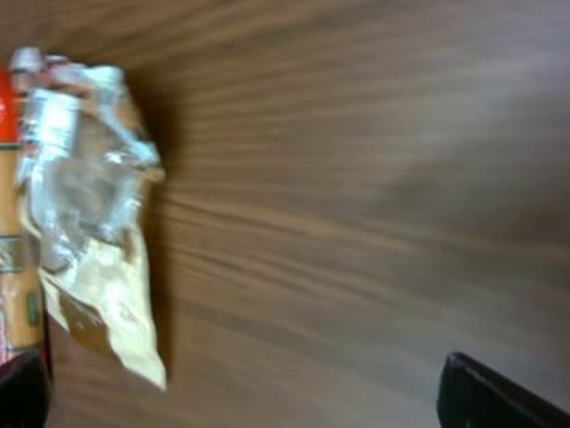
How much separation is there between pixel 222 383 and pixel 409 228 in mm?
165

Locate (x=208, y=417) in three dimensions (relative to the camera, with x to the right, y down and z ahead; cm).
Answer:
(-5.4, 14.3, 30.7)

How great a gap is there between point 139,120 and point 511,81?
0.641ft

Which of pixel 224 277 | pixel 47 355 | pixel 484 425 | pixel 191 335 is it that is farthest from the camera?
pixel 47 355

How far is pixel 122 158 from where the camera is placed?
0.266 m

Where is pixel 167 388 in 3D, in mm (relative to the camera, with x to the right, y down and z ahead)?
(-88, 130, 323)

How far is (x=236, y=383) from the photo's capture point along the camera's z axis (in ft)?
0.951

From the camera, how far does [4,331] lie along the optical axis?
363 mm

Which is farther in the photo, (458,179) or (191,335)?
(191,335)

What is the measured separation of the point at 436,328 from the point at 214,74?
18.0 centimetres

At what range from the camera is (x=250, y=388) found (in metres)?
0.284

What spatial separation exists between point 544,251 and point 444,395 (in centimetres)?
12.3

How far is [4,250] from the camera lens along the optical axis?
1.147 ft

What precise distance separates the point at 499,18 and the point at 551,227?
0.087m

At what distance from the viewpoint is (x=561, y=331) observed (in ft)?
0.644

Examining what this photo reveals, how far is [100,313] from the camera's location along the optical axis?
307 mm

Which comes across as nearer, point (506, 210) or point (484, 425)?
point (484, 425)

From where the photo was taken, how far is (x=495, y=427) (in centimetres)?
7.9

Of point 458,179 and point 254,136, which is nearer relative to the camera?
point 458,179

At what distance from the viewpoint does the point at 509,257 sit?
0.201 m

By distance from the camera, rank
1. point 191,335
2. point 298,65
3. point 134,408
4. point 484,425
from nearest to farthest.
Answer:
point 484,425, point 298,65, point 191,335, point 134,408

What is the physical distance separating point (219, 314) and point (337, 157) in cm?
12.9

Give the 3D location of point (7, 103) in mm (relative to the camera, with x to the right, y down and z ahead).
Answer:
(-219, -87, 328)
